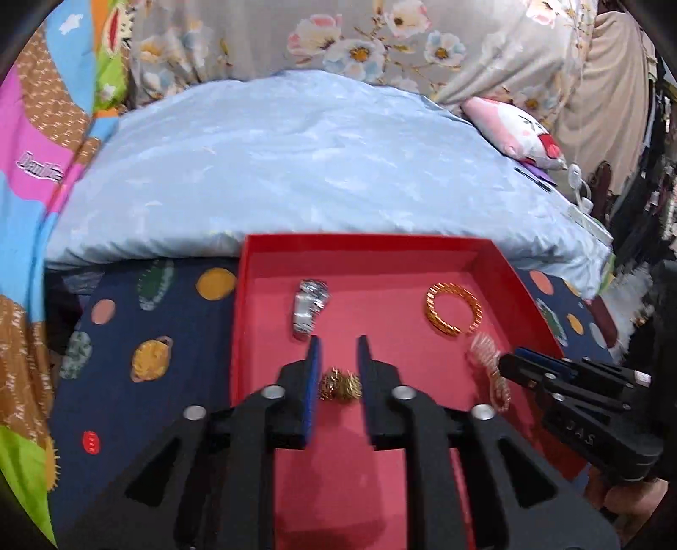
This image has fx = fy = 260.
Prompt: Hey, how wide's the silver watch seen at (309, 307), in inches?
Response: Roughly 0.9 in.

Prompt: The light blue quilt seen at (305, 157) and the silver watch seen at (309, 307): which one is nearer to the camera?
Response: The silver watch.

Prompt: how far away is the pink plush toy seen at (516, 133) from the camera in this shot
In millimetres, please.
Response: Roughly 628 mm.

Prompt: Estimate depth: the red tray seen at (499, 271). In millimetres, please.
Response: Roughly 228 mm.

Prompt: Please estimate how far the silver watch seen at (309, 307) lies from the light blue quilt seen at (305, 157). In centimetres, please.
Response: Roughly 22.3 cm.

